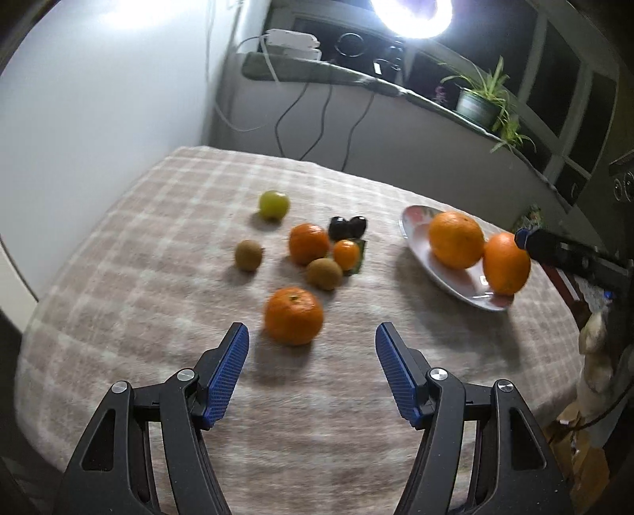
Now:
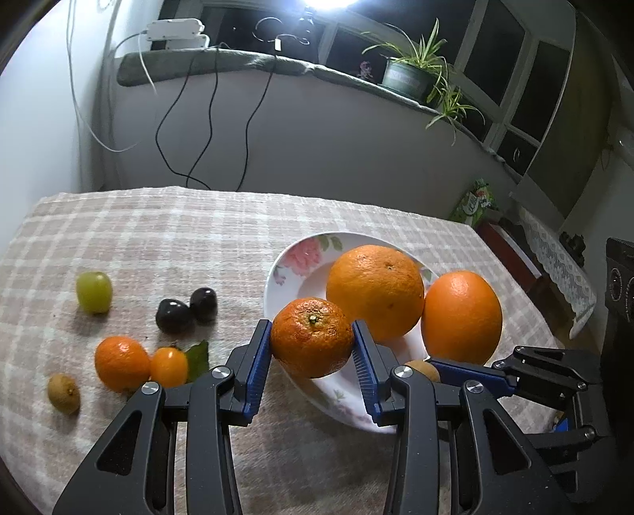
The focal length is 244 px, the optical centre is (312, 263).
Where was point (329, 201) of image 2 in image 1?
[419, 196]
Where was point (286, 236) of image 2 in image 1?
[395, 208]
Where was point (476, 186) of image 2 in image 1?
[530, 210]
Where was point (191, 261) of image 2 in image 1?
[339, 207]
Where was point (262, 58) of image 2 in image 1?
[367, 79]
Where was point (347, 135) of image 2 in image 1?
[428, 151]
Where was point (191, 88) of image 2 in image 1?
[310, 93]
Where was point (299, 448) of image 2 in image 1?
[415, 312]
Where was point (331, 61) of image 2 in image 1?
[411, 82]
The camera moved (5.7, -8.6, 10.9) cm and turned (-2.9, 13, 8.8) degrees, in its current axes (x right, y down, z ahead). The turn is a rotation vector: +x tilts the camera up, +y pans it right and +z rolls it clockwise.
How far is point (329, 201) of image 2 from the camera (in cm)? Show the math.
Match in image 1: (419, 196)
Lens distortion: too large to triangulate
Estimated depth ≈ 33.7 cm
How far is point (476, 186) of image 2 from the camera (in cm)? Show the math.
Match in image 1: (530, 210)
Lens distortion: too large to triangulate
Estimated depth ≈ 74.8 cm
